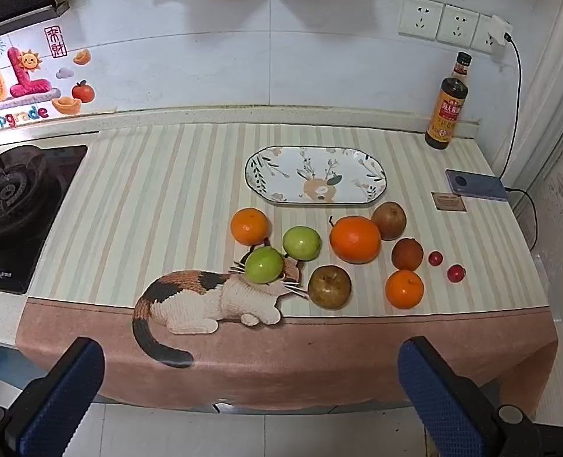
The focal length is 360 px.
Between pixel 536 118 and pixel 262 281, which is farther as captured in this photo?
pixel 536 118

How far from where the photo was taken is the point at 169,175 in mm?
687

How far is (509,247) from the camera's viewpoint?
62.2cm

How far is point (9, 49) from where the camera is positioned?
564mm

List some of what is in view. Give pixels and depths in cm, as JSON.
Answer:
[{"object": "phone", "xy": [477, 186], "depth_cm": 71.0}, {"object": "small card", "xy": [448, 202], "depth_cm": 68.4}, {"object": "sauce bottle", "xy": [447, 109], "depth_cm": 70.1}, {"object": "empty oval patterned plate", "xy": [315, 175], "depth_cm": 69.4}]

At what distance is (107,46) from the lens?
2.021ft

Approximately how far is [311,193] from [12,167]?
69.4cm

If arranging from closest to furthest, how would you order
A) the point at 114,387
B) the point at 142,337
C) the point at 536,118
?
the point at 142,337 < the point at 114,387 < the point at 536,118

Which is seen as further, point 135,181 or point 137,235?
point 135,181

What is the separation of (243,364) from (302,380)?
0.094 metres

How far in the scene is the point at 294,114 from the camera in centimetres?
78.7

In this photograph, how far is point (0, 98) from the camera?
2.170 ft

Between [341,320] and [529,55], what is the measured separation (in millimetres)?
733

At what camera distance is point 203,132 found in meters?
0.775

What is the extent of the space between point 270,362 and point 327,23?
24.26 inches

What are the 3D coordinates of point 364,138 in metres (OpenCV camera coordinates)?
(0.193, -0.206, 0.788)

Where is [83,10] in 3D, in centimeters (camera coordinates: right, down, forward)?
(-38.6, -44.6, 53.8)

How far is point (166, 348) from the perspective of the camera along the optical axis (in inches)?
18.76
